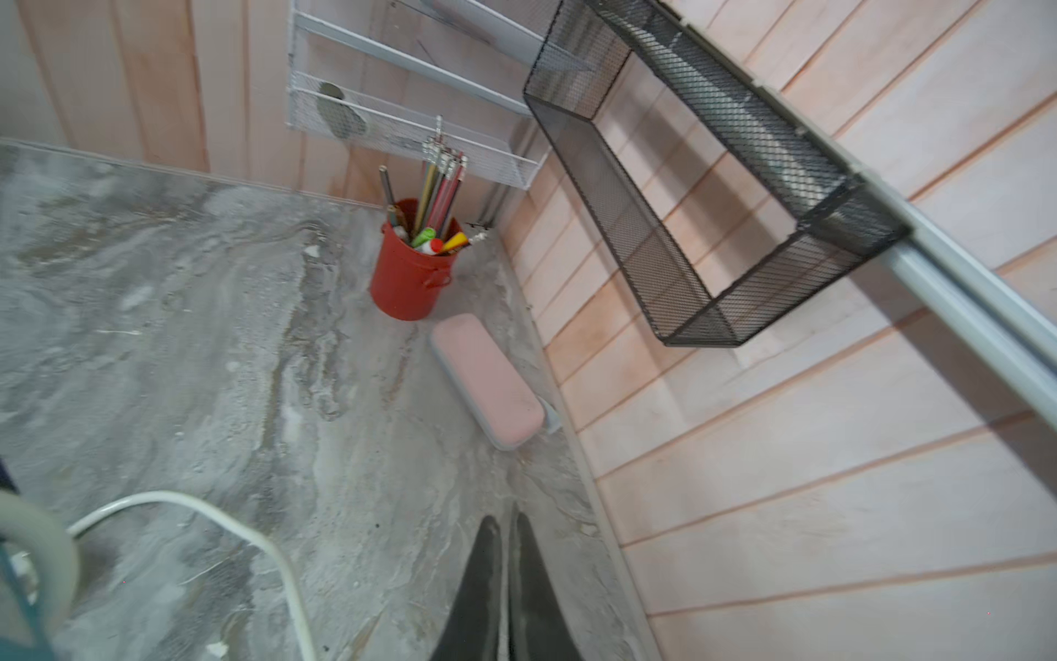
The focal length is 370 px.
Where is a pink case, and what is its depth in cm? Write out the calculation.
Pixel: (501, 397)
Edges: (445, 319), (528, 439)
Size in the image = √((528 - 445)² + (439 - 319)²) = 146 px
Real size ≈ 17.1 cm
Depth = focal length × real size / size in the image = 370 × 17.1 / 146 = 43.3 cm
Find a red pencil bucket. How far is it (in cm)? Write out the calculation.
Pixel: (413, 276)
Edges: (377, 262), (439, 293)
Size in the image = √((439 - 377)² + (293 - 262)²) = 69 px
Real size ≈ 8.2 cm
Depth = focal length × real size / size in the image = 370 × 8.2 / 69 = 44.0 cm
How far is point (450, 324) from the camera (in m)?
0.471
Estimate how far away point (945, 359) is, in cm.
25.4
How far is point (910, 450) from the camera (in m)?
0.267
